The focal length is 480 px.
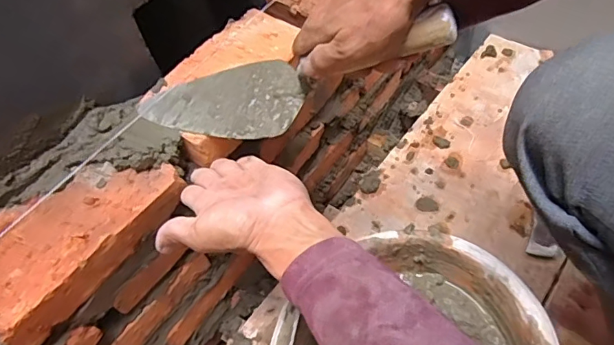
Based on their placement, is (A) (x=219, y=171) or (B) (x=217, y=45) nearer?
(A) (x=219, y=171)

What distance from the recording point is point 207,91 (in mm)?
488

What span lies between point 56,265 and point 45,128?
12.8cm

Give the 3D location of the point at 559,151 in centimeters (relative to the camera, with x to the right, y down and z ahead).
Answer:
(16.4, -1.4, 30.2)

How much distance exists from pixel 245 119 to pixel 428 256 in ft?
0.76

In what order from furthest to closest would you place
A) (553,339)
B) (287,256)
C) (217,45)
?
1. (217,45)
2. (553,339)
3. (287,256)

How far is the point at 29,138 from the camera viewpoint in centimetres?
44.6

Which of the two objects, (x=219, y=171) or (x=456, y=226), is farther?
(x=456, y=226)

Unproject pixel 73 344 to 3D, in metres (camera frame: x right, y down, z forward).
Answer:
(-0.206, 0.153, 0.440)

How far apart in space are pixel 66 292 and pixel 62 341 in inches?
2.25

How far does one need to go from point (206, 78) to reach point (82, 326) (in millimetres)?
258

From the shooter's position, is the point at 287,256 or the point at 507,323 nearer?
the point at 287,256

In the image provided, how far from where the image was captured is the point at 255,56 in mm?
527

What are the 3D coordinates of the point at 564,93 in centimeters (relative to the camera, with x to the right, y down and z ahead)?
(16.4, -5.0, 29.6)

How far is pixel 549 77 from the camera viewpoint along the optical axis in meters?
0.31

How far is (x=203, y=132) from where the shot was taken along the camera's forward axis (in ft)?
1.53

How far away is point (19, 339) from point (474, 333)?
39.8 cm

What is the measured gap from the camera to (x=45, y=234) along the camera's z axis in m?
0.42

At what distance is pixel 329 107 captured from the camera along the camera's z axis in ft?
2.15

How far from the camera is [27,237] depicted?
42.3 cm

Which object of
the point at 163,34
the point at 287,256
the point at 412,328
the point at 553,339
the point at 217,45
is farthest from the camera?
the point at 163,34

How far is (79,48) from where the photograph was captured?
442mm

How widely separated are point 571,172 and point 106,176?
383 mm
